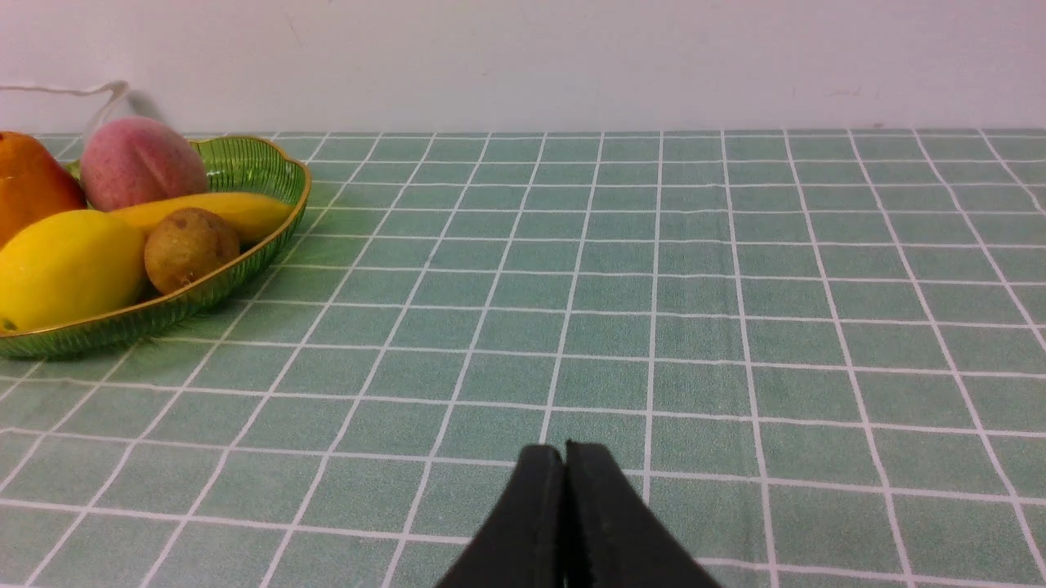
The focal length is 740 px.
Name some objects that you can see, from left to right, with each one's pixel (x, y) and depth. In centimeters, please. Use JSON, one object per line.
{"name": "orange fruit", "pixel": [34, 187], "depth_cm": 46.1}
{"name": "yellow lemon", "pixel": [74, 265], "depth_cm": 40.1}
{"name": "pink peach", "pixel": [127, 162], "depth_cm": 48.6}
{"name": "brown potato", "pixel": [189, 244], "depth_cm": 42.2}
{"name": "green basket", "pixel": [233, 163], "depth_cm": 56.5}
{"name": "yellow banana", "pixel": [254, 217], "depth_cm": 48.0}

